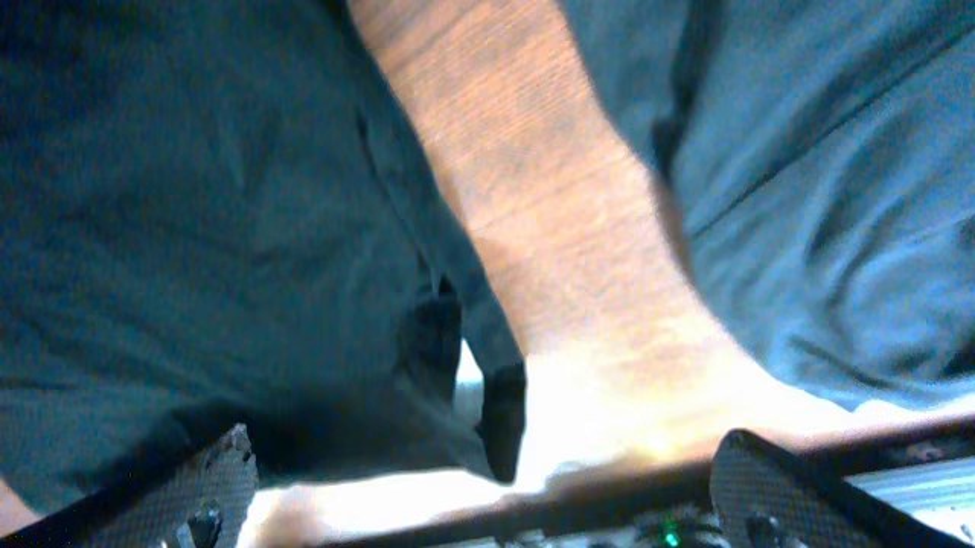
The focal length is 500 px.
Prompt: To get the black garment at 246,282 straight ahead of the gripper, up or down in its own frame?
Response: down

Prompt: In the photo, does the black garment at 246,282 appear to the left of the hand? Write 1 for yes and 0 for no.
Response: 1

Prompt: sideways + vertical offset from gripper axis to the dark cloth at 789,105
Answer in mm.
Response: 98 millimetres right / 55 millimetres up

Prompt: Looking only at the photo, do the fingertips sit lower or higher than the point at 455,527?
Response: higher

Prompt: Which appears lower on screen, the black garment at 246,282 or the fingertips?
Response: the fingertips

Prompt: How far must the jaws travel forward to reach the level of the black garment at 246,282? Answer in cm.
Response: 14.8 centimetres

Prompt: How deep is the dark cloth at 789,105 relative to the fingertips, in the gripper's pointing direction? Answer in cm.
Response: 9.4 centimetres

